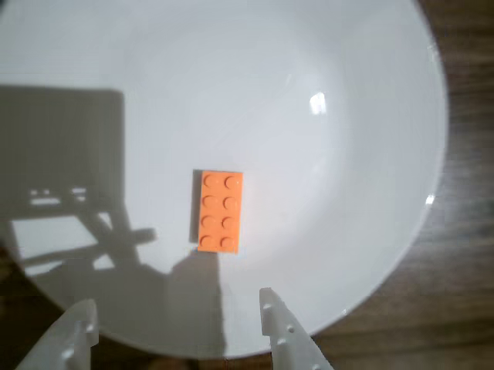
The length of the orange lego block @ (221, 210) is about 36 millimetres.
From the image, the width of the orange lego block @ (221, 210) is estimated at 19 millimetres.
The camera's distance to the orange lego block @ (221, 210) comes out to 122 millimetres.
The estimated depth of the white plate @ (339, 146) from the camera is 126 millimetres.
